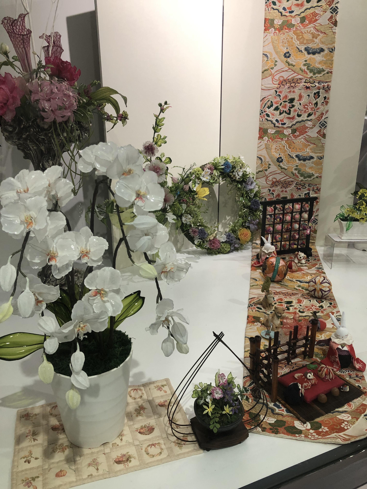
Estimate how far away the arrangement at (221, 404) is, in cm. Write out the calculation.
Edge pixels: (218, 369), (218, 431)
True size ≈ 13.0 cm
Size in pixels = 431 − 369 = 62 px
Focal length ≈ 400 px
Depth = focal length × true size / size in pixels = 400 × 13.0 / 62 = 83.9 cm
